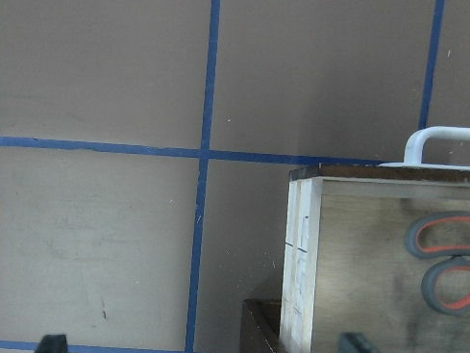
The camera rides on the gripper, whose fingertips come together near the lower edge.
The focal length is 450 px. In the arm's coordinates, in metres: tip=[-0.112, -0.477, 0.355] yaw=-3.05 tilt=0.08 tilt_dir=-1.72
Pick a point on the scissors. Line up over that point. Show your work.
Scissors: at (422, 245)
Where the gripper would land: (181, 224)
Offset right in the image ~ 0.207 m
Offset up in the image ~ -0.008 m
Image right, in the arm's axes = (cos(yaw), sin(yaw)) = (cos(-3.05), sin(-3.05)) = (-0.996, -0.091)
Image up, in the arm's axes = (-sin(yaw), cos(yaw)) = (0.091, -0.996)
Move = offset right * image right + offset up * image up = 0.207 * (-0.996, -0.091) + (-0.008) * (0.091, -0.996) = (-0.207, -0.011) m
Target = tip + move = (-0.112, -0.477) + (-0.207, -0.011) = (-0.319, -0.488) m
Distance to move = sqrt((-0.207)**2 + (-0.011)**2) = 0.207 m
Lined up before the move (within 0.02 m)? 0.207 >= 0.02, so no
